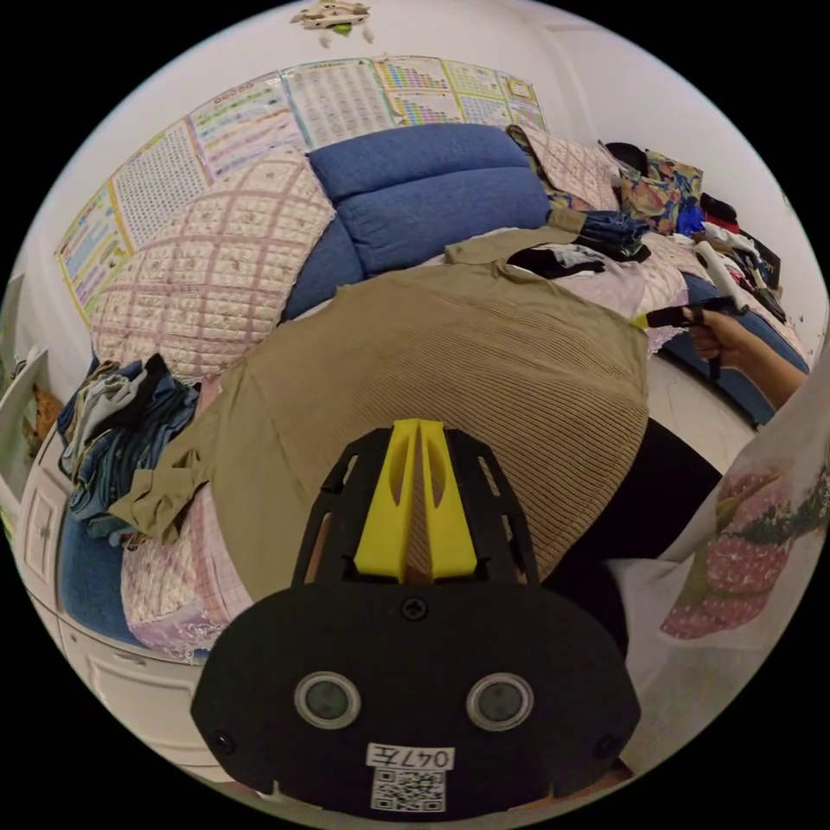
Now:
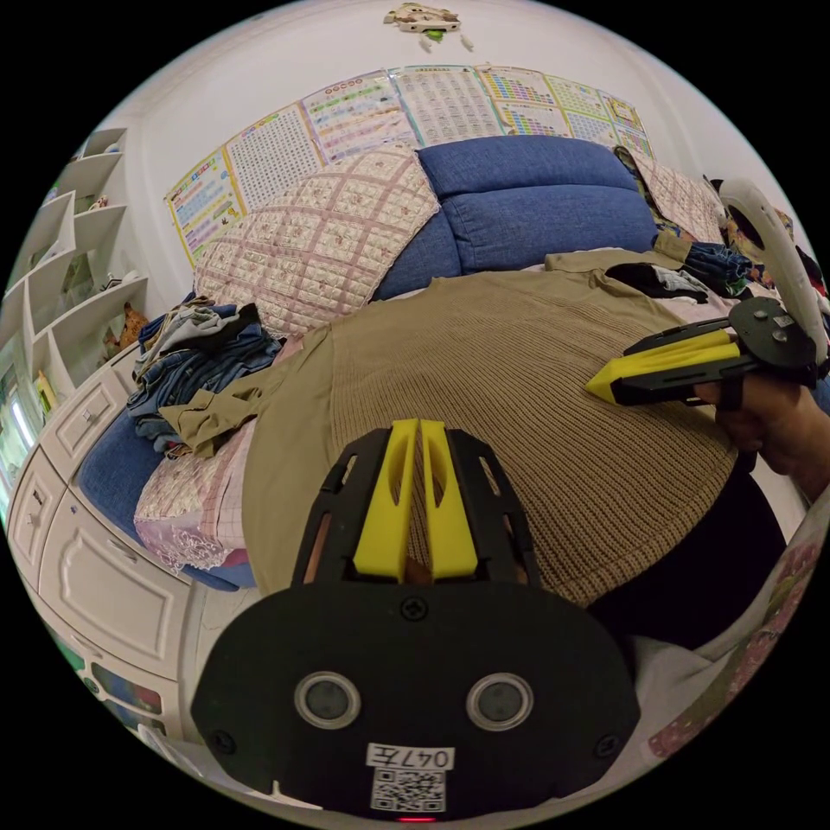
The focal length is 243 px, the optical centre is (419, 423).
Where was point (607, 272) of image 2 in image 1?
[508, 261]
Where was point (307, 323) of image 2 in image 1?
[218, 361]
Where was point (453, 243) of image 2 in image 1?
[352, 247]
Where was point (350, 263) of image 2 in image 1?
[251, 288]
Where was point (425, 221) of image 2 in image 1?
[323, 230]
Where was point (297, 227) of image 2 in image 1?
[190, 259]
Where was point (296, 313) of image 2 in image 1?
[204, 353]
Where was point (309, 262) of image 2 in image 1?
[207, 295]
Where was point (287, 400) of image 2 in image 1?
[235, 459]
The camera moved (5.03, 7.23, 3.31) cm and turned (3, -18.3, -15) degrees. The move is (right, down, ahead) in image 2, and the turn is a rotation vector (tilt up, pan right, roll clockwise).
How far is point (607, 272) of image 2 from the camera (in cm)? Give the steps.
Same point in image 1: (508, 261)
Lens distortion: too large to triangulate
Estimated depth ≈ 54.1 cm
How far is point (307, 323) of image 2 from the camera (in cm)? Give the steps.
Same point in image 1: (218, 361)
Lens distortion: too large to triangulate
Estimated depth ≈ 99.8 cm
